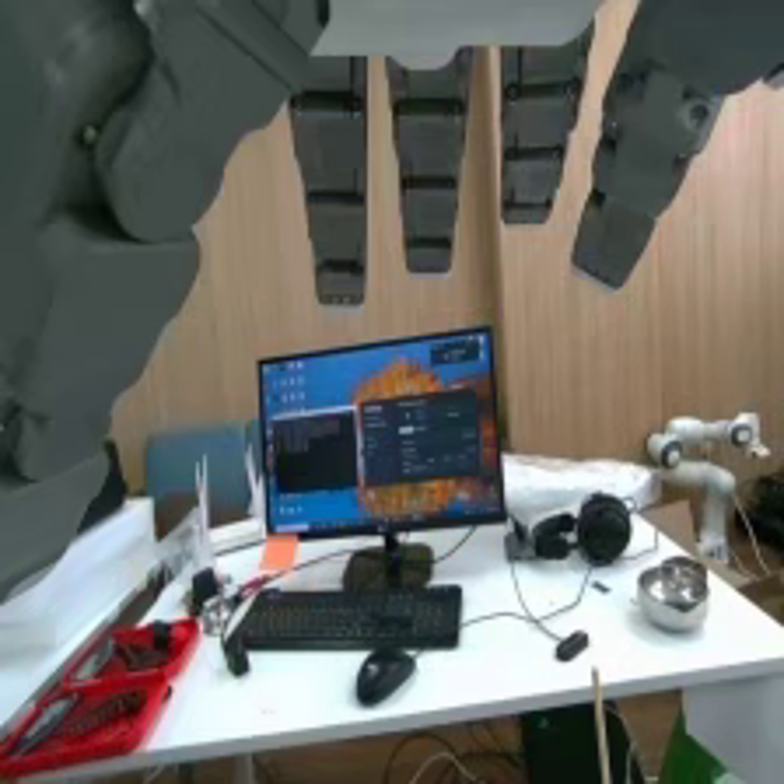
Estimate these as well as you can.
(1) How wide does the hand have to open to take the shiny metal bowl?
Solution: roughly 114 millimeters
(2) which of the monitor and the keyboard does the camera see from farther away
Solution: the monitor
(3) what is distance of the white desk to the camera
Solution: roughly 757 millimeters
